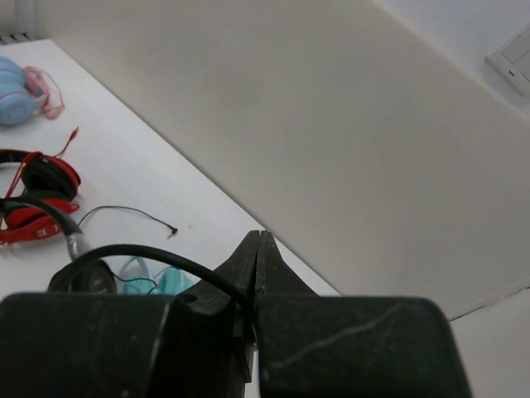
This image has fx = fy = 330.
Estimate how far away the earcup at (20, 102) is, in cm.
59.6
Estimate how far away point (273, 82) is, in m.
0.602
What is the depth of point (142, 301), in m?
0.034
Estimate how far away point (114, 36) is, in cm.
70.9
